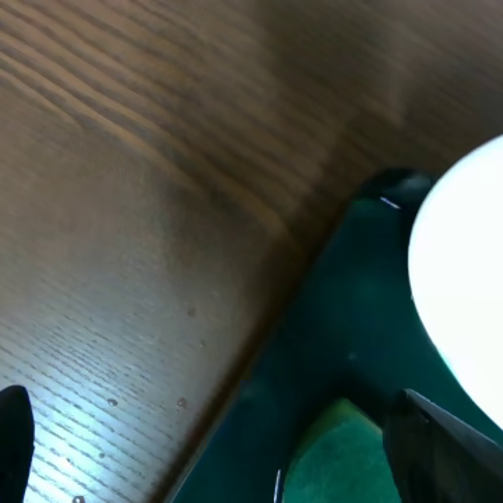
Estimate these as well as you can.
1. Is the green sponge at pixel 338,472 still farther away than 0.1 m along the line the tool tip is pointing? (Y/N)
N
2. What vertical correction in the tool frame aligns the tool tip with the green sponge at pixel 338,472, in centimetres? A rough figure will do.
12 cm down
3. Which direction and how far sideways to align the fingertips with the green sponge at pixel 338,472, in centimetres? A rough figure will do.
6 cm to the right
